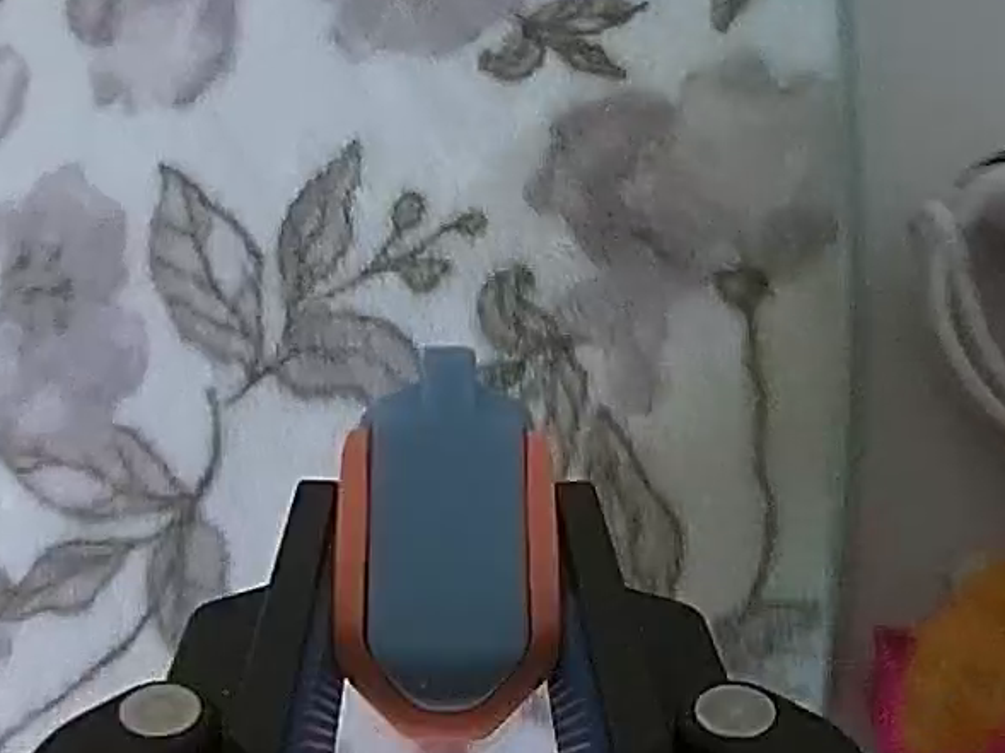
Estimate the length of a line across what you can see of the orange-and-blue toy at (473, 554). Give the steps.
Physical size ~ 2.3 cm
Endpoints: (333, 554), (560, 554)
Size in pixels = 560 - 333 = 227 px
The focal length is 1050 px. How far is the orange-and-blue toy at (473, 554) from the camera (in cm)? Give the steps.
Distance from the camera = focal length * physical size / size in pixels = 1050 * 2.3 / 227 = 10.6 cm
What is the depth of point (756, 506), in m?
0.170
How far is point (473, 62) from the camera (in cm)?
22.2
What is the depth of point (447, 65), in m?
0.224
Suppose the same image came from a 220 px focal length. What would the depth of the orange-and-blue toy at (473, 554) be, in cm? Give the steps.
Distance from the camera = focal length * physical size / size in pixels = 220 * 2.3 / 227 = 2.2 cm
